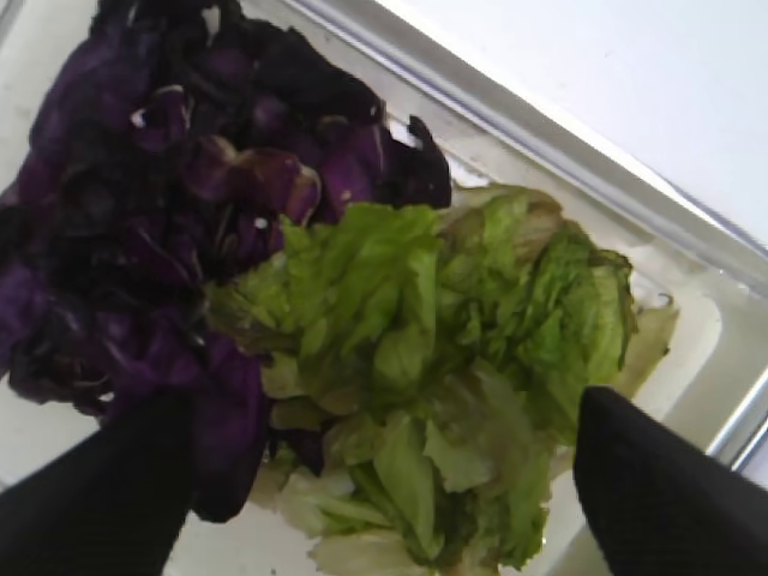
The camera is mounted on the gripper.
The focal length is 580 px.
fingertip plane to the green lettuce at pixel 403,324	2.8 centimetres
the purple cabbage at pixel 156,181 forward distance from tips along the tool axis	5.5 centimetres
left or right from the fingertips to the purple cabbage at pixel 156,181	left
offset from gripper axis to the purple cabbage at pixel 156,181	left: 6.1 centimetres, up: 3.9 centimetres
